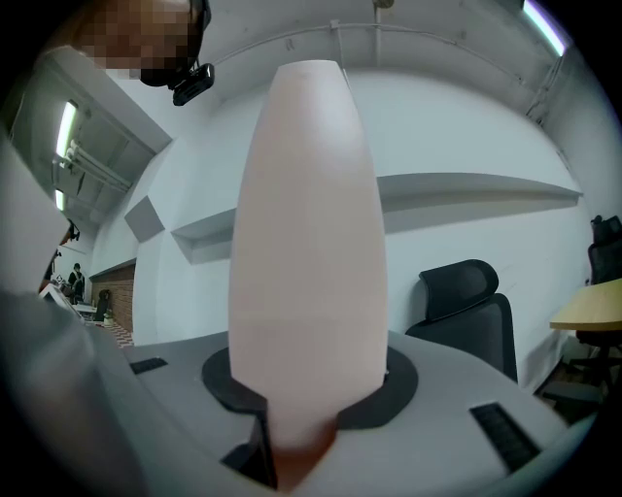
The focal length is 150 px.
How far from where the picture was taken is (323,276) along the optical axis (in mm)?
54

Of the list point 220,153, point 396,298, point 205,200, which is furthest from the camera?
point 220,153

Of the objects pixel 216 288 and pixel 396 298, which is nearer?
pixel 396 298

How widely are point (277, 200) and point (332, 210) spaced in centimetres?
2.4

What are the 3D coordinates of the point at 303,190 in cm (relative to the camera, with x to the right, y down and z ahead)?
(-0.3, -2.4, 6.1)

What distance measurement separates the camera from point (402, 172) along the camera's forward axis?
1.424ft

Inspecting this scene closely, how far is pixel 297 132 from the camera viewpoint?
2.66 inches

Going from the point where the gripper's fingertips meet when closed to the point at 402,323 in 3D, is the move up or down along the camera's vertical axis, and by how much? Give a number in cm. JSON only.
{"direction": "down", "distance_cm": 22.6}

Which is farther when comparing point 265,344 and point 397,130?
point 397,130

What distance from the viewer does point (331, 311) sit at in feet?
0.169

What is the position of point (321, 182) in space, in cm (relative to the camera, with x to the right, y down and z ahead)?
(0.4, -2.8, 6.2)

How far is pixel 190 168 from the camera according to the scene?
0.680 meters

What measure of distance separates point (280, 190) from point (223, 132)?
1.142 meters

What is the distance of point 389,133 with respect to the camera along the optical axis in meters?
0.491

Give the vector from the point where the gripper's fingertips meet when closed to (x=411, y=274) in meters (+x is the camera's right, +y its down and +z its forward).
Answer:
(0.388, 0.051, 0.385)

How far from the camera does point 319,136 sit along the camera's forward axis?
0.068 meters

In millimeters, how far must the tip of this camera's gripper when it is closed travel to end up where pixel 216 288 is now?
691

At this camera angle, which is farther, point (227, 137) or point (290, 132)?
point (227, 137)

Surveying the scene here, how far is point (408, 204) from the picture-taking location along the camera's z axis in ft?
1.876

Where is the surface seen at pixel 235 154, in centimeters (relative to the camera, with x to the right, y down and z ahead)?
(-37.8, -46.1, 61.5)

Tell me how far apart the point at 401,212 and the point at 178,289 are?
112.4 cm

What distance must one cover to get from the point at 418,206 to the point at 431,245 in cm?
18.5

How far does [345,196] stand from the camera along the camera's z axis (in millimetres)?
62

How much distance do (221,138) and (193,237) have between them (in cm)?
63.6

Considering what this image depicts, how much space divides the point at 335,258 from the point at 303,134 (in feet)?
0.221

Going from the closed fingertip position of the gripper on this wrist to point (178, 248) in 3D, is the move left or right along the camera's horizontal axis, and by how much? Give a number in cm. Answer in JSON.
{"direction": "left", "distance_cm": 70.3}

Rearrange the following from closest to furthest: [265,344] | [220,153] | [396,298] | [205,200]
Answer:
[265,344] → [396,298] → [205,200] → [220,153]
